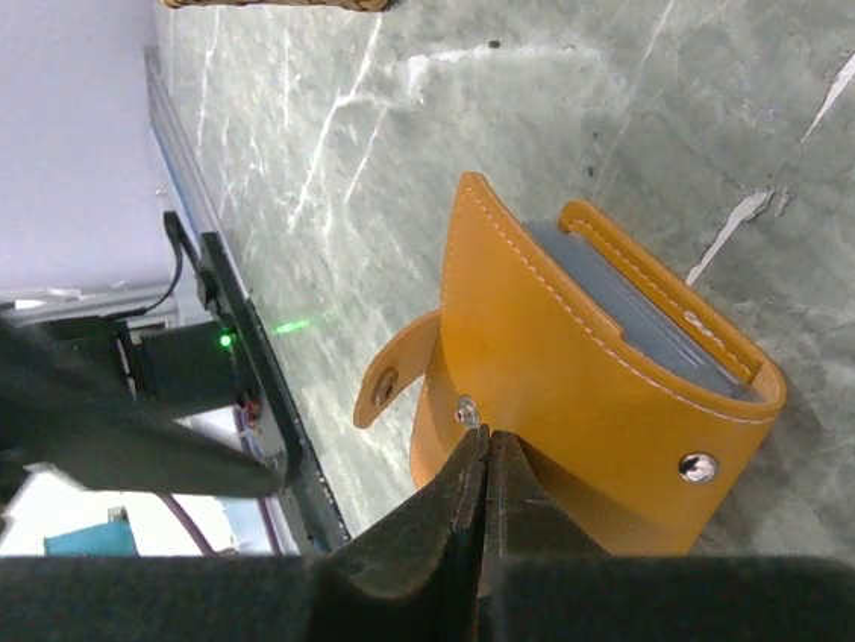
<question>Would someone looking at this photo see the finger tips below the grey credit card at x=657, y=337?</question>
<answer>yes</answer>
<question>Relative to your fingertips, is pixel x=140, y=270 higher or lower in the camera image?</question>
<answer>higher</answer>
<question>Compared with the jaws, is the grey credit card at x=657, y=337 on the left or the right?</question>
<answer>right</answer>
